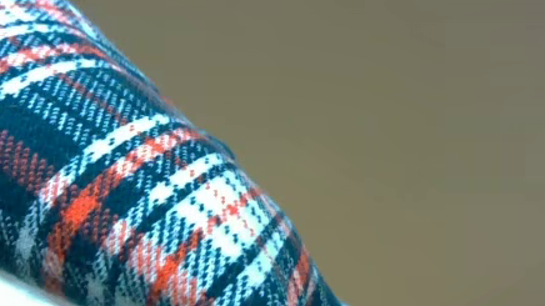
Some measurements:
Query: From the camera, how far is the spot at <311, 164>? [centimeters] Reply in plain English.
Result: It's 43.7 centimeters away.
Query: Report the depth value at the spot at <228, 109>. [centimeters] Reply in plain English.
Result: Its depth is about 44.4 centimeters.
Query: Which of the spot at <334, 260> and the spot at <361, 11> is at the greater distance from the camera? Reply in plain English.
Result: I think the spot at <334, 260>.
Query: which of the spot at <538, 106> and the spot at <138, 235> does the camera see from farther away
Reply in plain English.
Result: The spot at <538, 106>, I'd say.
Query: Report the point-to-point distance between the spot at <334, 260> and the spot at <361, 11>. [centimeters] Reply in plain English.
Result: approx 29.2 centimeters
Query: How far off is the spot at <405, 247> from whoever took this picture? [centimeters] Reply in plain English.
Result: It's roughly 44.4 centimeters from the lens.
